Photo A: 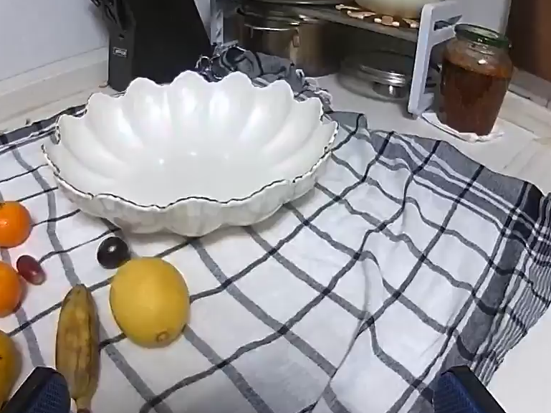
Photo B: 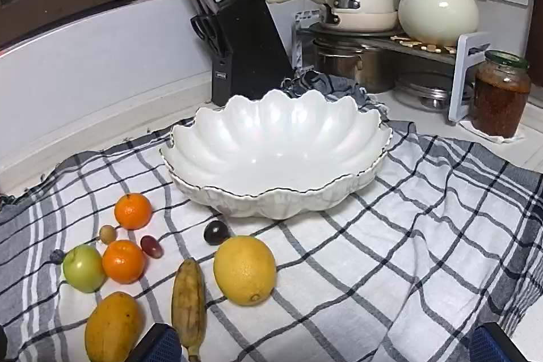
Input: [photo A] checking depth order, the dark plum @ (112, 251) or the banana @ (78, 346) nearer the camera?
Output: the banana
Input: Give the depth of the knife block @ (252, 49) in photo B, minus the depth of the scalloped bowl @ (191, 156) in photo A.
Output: 109 millimeters
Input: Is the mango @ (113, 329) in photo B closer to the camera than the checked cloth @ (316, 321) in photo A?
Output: yep
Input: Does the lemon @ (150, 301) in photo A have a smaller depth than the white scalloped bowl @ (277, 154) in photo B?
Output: yep
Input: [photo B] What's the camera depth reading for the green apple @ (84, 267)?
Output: 290 millimeters
